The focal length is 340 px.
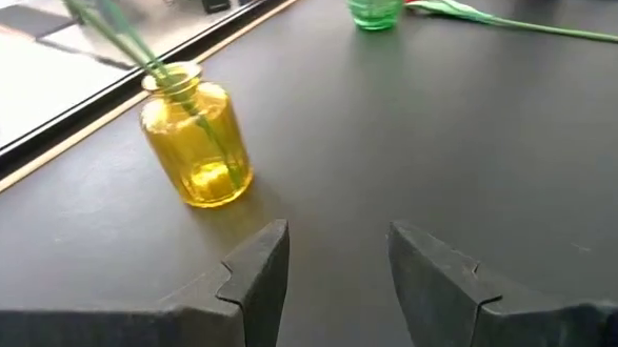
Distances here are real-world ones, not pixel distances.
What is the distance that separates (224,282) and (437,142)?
10.43 inches

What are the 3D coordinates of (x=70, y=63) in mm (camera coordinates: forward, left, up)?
(2864, 2004, 922)

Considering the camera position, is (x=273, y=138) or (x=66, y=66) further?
(x=66, y=66)

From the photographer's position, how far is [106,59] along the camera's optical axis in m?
2.857

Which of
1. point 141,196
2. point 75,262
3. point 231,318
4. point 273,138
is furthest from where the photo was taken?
point 273,138

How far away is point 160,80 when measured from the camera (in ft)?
0.700

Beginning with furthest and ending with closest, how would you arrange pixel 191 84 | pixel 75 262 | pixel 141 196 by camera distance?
pixel 141 196
pixel 75 262
pixel 191 84

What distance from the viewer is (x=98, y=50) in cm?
300.1

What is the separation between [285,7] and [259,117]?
31.6 cm

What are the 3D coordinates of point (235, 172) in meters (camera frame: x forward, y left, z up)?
(0.261, 0.056, 0.000)

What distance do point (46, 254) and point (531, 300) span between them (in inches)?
12.14

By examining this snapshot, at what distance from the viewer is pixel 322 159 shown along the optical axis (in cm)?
29.4

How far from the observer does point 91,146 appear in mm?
349

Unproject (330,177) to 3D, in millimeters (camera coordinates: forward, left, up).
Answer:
(279, -17, -3)

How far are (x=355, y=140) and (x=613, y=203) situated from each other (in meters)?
0.191

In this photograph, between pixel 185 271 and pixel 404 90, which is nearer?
pixel 185 271

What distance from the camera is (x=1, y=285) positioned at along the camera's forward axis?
0.784 ft

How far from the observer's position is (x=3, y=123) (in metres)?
2.264

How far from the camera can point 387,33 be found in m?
0.461

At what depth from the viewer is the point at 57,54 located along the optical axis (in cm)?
302.0

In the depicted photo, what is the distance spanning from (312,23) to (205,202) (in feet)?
1.194

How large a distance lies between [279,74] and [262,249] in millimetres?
360

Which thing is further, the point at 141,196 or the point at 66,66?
the point at 66,66
